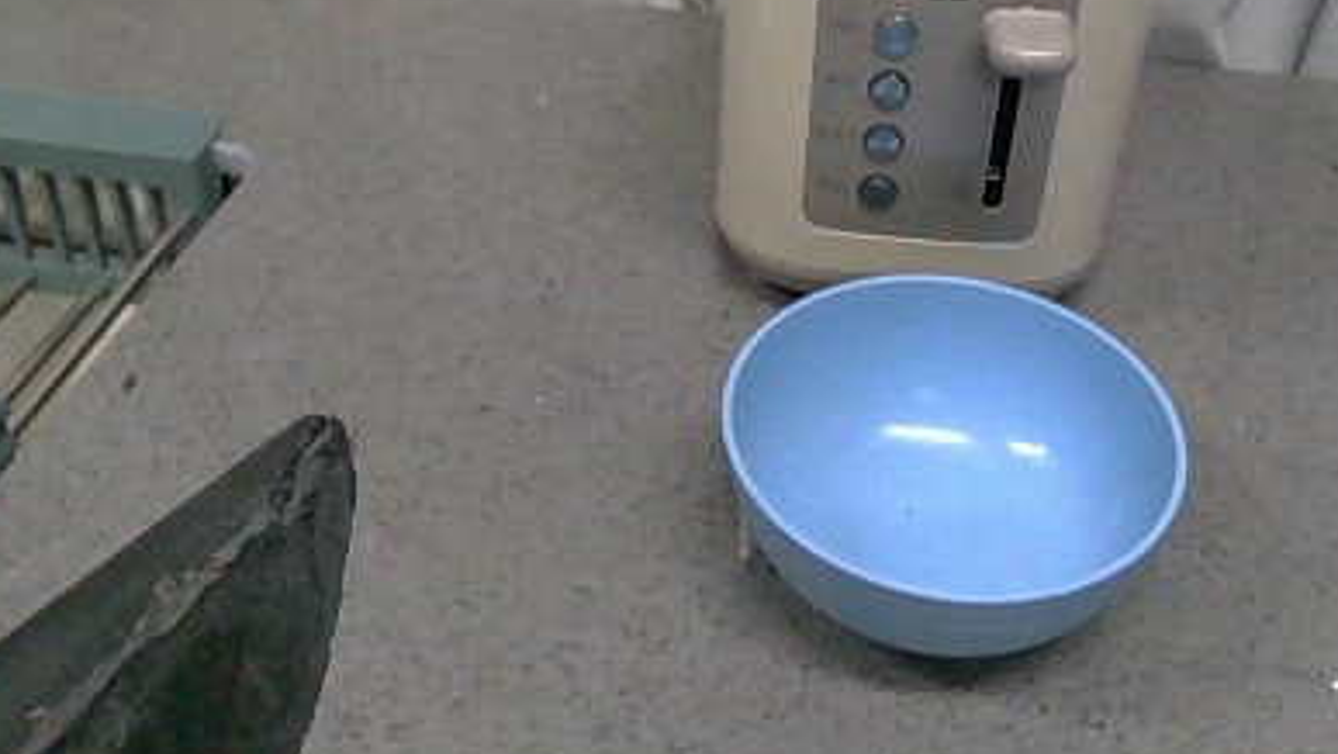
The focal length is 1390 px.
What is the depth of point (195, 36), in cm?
69.6
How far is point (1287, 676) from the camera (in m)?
0.402
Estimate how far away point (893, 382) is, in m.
0.465
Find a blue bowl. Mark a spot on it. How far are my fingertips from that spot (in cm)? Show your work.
Where the fingertips would meet: at (904, 505), depth ≈ 10.2 cm
Blue bowl: at (959, 461), depth ≈ 46.1 cm
Ahead = object depth - fingertip depth = 46.1 - 10.2 = 35.9 cm
Right of the fingertips ≈ 5.0 cm
Down from the fingertips ≈ 6.1 cm
Total distance = √(ahead² + right² + down²) = √(35.9² + 5.0² + 6.1²) = 36.8 cm
